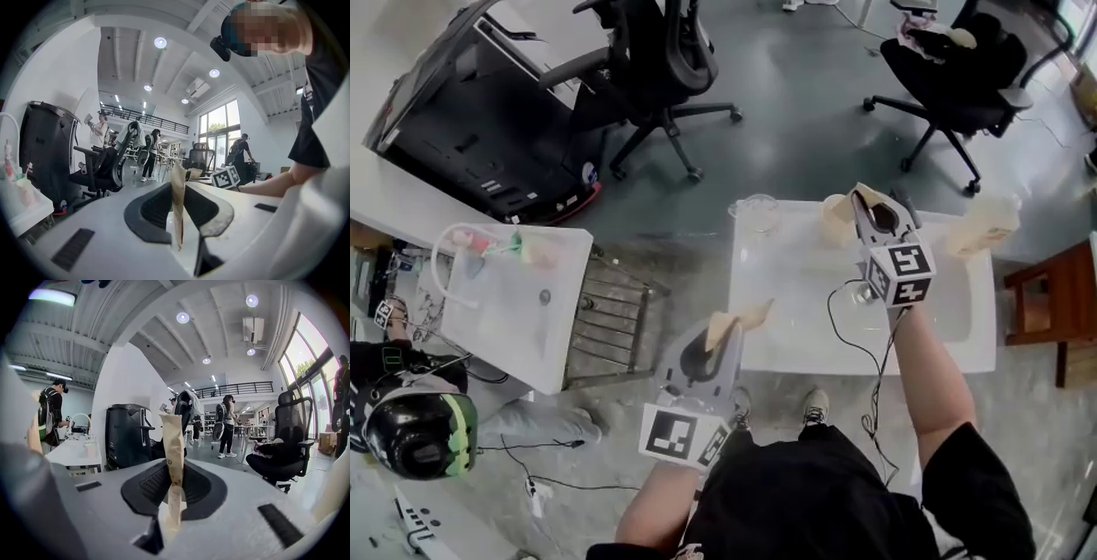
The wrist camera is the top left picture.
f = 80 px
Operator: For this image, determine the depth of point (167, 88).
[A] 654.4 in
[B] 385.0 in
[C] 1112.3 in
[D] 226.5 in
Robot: D
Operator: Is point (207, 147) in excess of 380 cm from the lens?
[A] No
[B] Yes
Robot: A
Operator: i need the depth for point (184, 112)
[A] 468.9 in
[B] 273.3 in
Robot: B
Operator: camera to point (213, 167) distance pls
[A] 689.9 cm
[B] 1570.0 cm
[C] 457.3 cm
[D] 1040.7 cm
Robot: C
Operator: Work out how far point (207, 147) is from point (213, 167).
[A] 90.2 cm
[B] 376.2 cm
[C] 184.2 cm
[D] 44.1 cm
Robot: B
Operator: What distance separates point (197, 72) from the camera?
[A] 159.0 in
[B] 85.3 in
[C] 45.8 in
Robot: A
